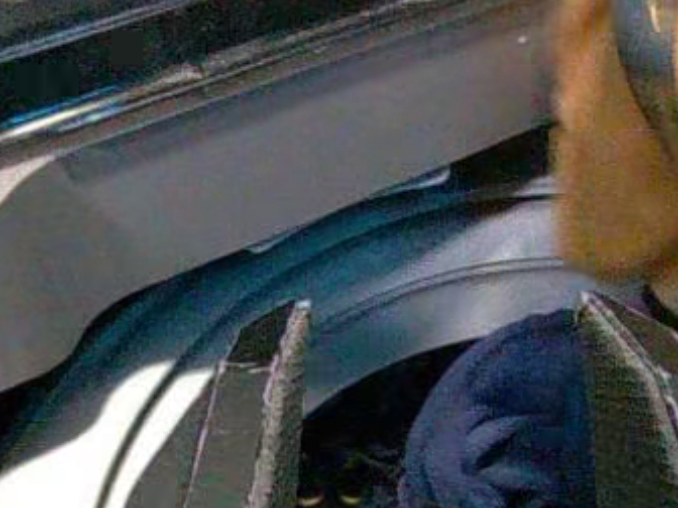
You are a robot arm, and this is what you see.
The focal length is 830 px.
1. Quick one: the point at (408, 103) or the navy garment seen at (501, 448), which is farther out from the camera?
A. the point at (408, 103) B. the navy garment seen at (501, 448)
B. the navy garment seen at (501, 448)
2. I'm trying to figure out if the point at (126, 327) or the point at (182, 456) is closer to the camera. Which?
A. the point at (182, 456) B. the point at (126, 327)
A. the point at (182, 456)
3. i need the depth for the point at (291, 101)
A. 570 millimetres B. 316 millimetres
B. 316 millimetres
